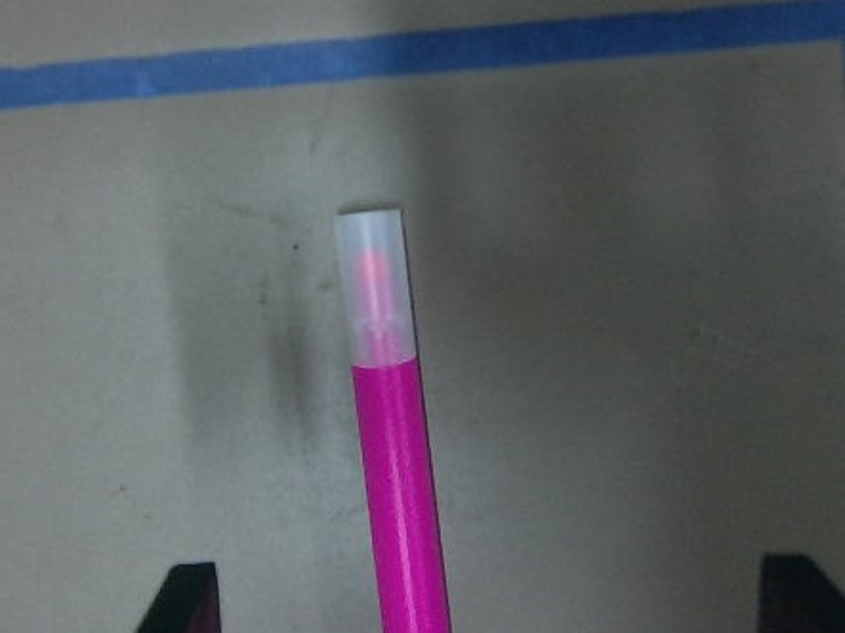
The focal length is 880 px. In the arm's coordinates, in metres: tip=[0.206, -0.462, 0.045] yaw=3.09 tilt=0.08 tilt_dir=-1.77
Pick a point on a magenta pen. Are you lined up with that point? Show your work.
Magenta pen: pixel (407, 553)
Going straight down, the gripper lands at: (465, 489)
Gap right in the picture: about -0.015 m
Gap up in the picture: about -0.012 m
Picture right, in the arm's axes = (cos(yaw), sin(yaw)) = (cos(3.09), sin(3.09)) = (-0.999, 0.052)
Picture up, in the arm's axes = (-sin(yaw), cos(yaw)) = (-0.052, -0.999)
Move = gap right * picture right + gap up * picture up = -0.015 * (-0.999, 0.052) + (-0.012) * (-0.052, -0.999) = (0.016, 0.011) m
New position = tip + move = (0.206, -0.462) + (0.016, 0.011) = (0.222, -0.451) m
Distance to move = sqrt(0.016^2 + 0.011^2) = 0.019 m
Lined up (within 0.02 m)? 0.019 < 0.02, so yes
